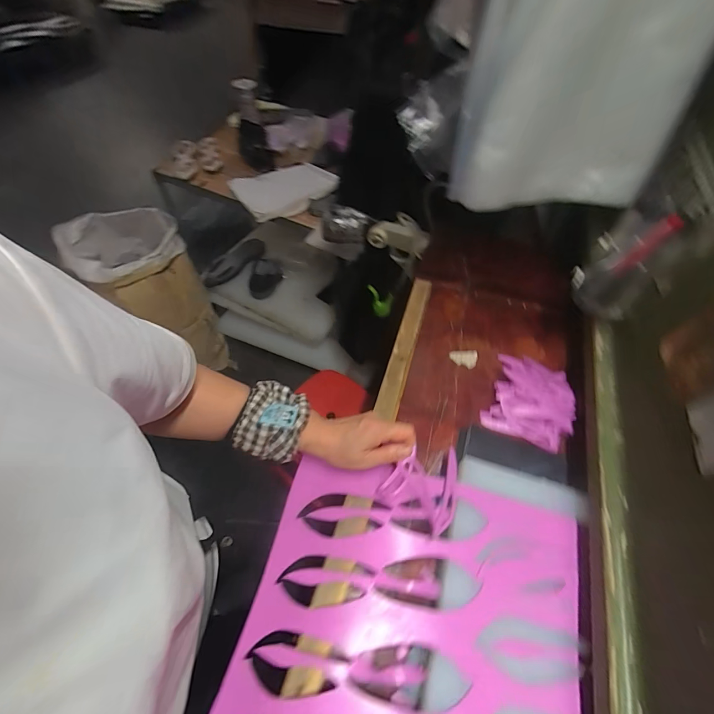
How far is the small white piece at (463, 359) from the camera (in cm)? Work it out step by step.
Edges: (449, 358), (478, 358)
Physical size ≈ 4.7 cm
Size in pixels = 478 - 449 = 29 px
Focal length ≈ 350 px
Depth = focal length · physical size / size in pixels = 350 · 4.7 / 29 = 56.7 cm
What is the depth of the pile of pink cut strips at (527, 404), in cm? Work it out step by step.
Edges: (494, 388), (575, 418)
Physical size ≈ 12.7 cm
Size in pixels = √((575 - 494)² + (418 - 388)²) = 86 px
Depth = focal length · physical size / size in pixels = 350 · 12.7 / 86 = 51.7 cm
